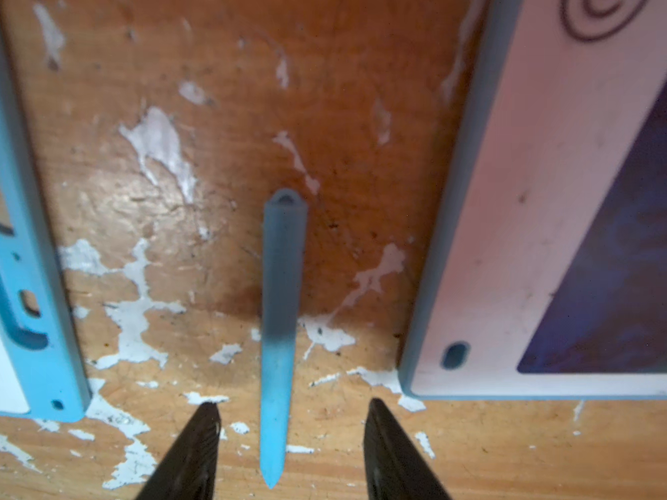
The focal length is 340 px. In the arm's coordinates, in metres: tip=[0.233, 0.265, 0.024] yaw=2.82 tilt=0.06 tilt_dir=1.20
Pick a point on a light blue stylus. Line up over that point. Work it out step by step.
Light blue stylus: at (285, 210)
Spot straight below the gripper: (297, 387)
Offset right in the image ~ -0.002 m
Offset up in the image ~ 0.060 m
Image right, in the arm's axes = (cos(yaw), sin(yaw)) = (cos(2.82), sin(2.82)) = (-0.949, 0.316)
Image up, in the arm's axes = (-sin(yaw), cos(yaw)) = (-0.316, -0.949)
Move = offset right * image right + offset up * image up = -0.002 * (-0.949, 0.316) + 0.060 * (-0.316, -0.949) = (-0.017, -0.058) m
Goal = tip + move = (0.233, 0.265) + (-0.017, -0.058) = (0.216, 0.207) m
Distance to move = sqrt((-0.017)**2 + (-0.058)**2) = 0.060 m
Already lined up (within 0.02 m)? 0.060 >= 0.02, so no
